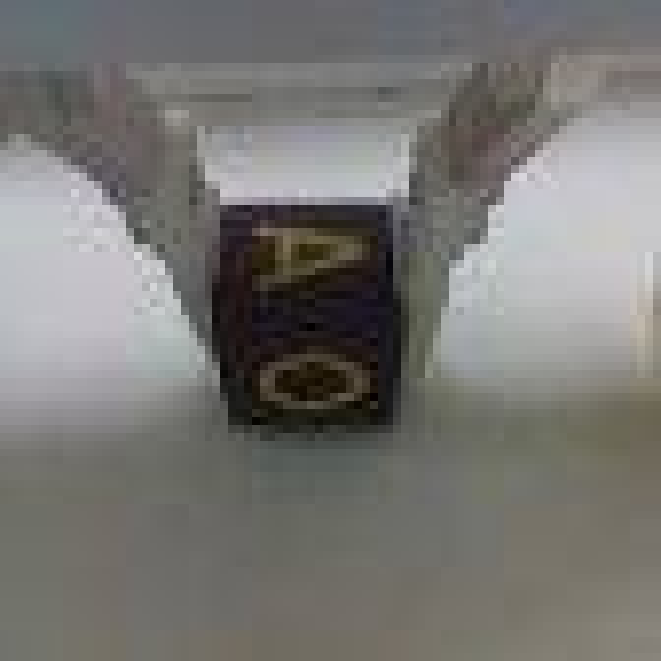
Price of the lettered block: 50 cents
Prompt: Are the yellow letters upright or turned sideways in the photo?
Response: Turned sideways

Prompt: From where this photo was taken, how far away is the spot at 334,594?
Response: 15.5 centimeters.

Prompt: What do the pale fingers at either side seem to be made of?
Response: Plastic

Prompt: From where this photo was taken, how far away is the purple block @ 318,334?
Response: 15.8 centimeters.

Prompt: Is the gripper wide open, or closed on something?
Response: Closed on a dark block

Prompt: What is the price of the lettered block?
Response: The lettered block costs 50 cents.

